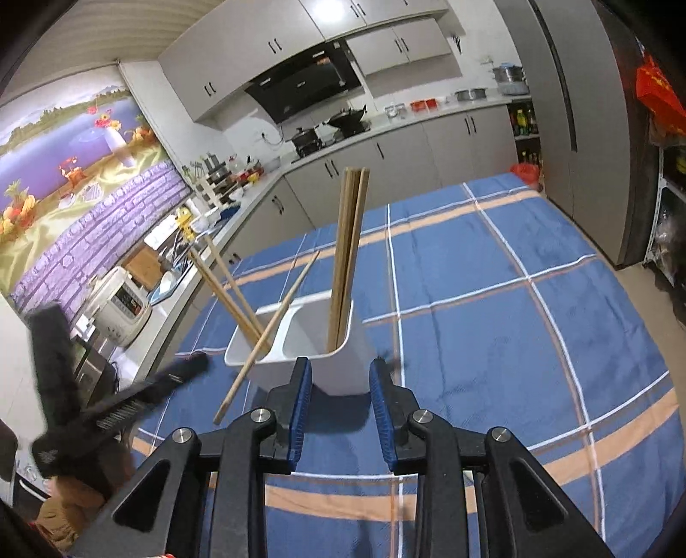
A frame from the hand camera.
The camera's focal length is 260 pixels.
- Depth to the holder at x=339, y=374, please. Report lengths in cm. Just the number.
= 24.4
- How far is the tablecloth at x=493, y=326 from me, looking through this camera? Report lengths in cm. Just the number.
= 25.9
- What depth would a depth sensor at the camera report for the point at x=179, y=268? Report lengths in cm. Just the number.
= 122.3
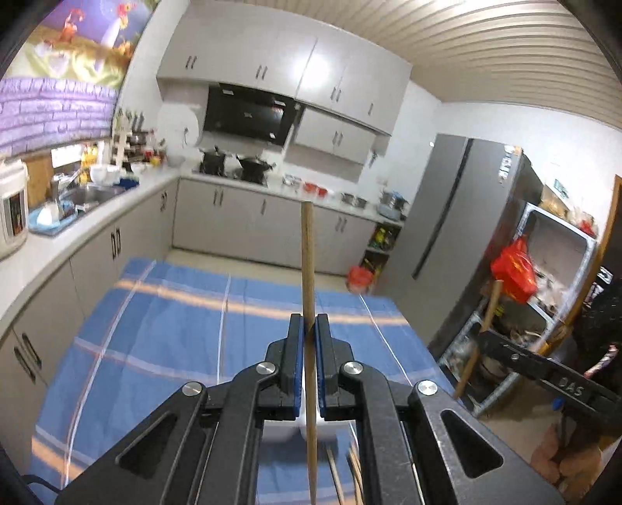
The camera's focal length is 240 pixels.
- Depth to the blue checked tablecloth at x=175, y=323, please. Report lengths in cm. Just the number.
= 41.2
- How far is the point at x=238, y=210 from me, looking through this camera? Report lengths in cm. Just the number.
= 203.1
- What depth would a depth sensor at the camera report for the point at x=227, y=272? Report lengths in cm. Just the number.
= 201.9
